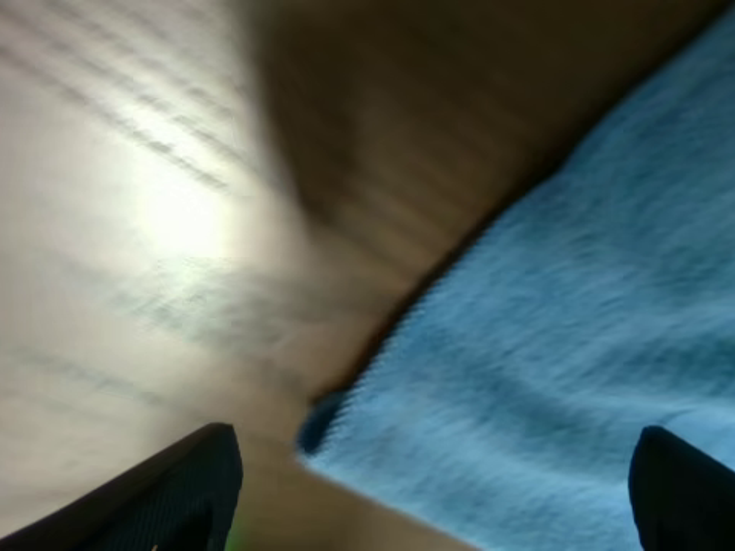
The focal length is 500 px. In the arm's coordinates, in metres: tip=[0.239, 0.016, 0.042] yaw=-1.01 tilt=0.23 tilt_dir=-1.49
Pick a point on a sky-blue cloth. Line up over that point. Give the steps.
Sky-blue cloth: at (680, 296)
Where the gripper would land: (387, 285)
Error right in the image ~ 0.097 m
Error up in the image ~ -0.014 m
Image right, in the arm's axes = (cos(yaw), sin(yaw)) = (cos(-1.01), sin(-1.01)) = (0.532, -0.847)
Image up, in the arm's axes = (-sin(yaw), cos(yaw)) = (0.847, 0.532)
Move = error right * image right + error up * image up = 0.097 * (0.532, -0.847) + (-0.014) * (0.847, 0.532) = (0.040, -0.090) m
Goal = tip + move = (0.239, 0.016) + (0.040, -0.090) = (0.279, -0.074) m
Distance to move = sqrt(0.040**2 + (-0.090)**2) = 0.098 m
Lined up before the move (within 0.02 m)? 0.098 >= 0.02, so no
